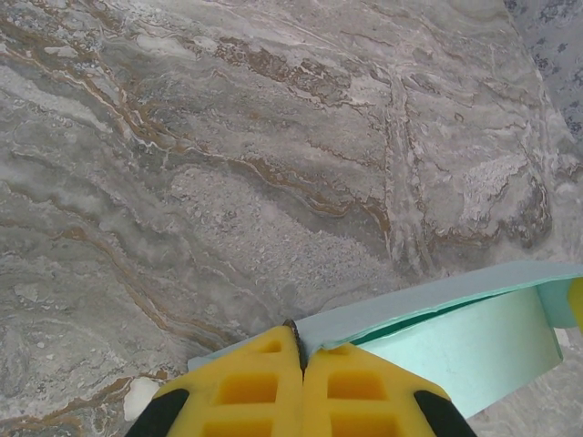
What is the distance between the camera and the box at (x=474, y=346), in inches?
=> Depth: 5.3 inches.
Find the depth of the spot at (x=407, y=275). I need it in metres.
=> Its depth is about 0.278 metres.
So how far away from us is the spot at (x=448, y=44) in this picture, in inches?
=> About 16.5 inches from the camera.
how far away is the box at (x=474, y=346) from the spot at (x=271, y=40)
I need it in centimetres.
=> Estimated: 26.6 centimetres.
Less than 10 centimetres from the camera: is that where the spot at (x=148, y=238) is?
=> No.
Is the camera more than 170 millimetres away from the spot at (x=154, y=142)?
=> Yes.
